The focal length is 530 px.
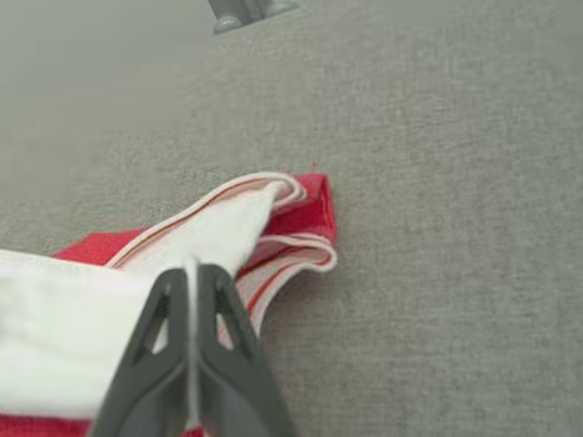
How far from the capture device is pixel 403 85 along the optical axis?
0.781 ft

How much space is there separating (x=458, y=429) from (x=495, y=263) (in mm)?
51

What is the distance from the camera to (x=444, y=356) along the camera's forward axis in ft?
0.510

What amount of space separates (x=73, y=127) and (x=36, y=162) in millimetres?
34

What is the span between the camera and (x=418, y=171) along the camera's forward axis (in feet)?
0.663

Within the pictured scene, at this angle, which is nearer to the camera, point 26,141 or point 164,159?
point 164,159

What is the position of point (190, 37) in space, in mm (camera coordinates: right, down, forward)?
(-129, -233, 683)

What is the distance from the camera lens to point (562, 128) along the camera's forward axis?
19.6 centimetres

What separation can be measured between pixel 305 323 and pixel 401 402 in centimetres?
3.7

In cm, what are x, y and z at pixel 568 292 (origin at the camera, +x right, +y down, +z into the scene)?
(7.2, 2.0, 15.8)

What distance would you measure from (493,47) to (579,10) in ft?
0.110

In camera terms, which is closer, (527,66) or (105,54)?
(527,66)

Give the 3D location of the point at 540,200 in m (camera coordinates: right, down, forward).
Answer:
(0.073, -0.005, 0.180)

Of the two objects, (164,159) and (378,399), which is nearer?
(378,399)

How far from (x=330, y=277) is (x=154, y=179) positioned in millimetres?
111

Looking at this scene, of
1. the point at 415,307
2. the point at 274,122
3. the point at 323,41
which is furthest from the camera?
the point at 323,41

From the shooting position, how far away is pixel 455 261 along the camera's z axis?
173 millimetres

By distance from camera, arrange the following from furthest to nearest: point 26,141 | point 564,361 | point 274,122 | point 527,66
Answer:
point 26,141, point 274,122, point 527,66, point 564,361

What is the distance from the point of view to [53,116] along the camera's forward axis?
34.9cm

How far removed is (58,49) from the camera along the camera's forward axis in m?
0.706

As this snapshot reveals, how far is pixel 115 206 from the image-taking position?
0.246 metres

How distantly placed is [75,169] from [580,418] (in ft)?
0.817

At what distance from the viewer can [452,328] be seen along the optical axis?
0.160 m
